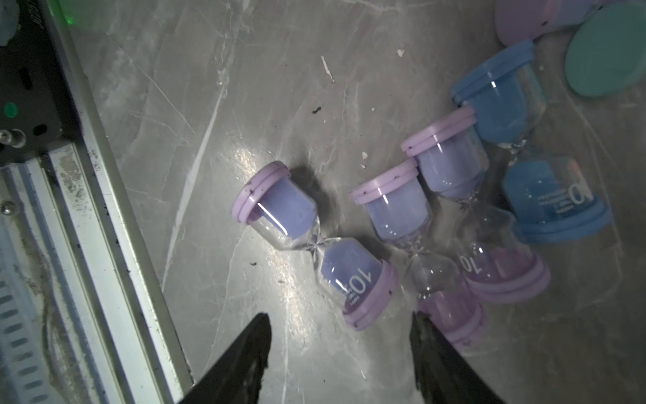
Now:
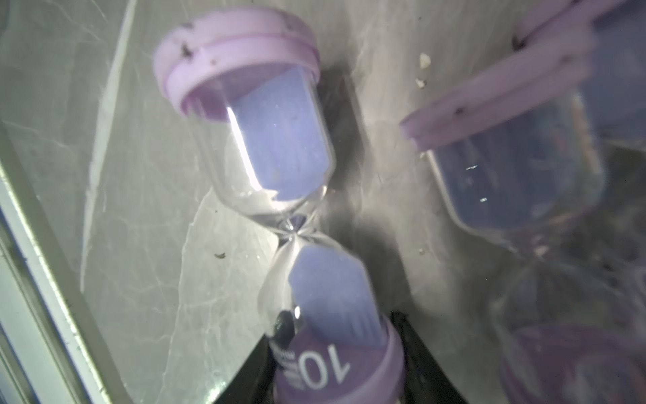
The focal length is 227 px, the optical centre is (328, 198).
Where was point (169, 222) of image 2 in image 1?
[223, 244]
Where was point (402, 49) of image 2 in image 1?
[352, 150]
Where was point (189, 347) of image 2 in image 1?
[231, 325]
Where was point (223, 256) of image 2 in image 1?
[255, 264]
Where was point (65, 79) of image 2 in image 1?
[168, 165]
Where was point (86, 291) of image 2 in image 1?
[165, 291]
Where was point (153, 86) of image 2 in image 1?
[218, 168]
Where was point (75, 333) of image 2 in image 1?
[155, 320]
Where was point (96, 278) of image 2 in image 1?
[172, 282]
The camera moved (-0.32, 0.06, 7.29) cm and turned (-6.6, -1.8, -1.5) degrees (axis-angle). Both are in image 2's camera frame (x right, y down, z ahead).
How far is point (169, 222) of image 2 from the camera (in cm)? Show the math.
Same point in image 1: (223, 244)
Lens distortion: small
Without the rotation = (223, 244) rotated by (6.6, 1.8, 1.5) degrees = (232, 214)
Parallax in x = 232 - 169 = 63 px
Pixels from centre = 232 - 328 = -96 px
Depth = (focal length * move right - pixels from centre * move ahead) / parallax = (227 * (-0.32) - (-96) * 7.29) / 63 = (-72.64 - (-699.84)) / 63 = 627.2 / 63 = 10.0 cm
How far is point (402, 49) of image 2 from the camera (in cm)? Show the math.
Same point in image 1: (352, 150)
Lens distortion: small, but non-square pixels can throw off triangulation
Depth by eye ~ 8.1 cm
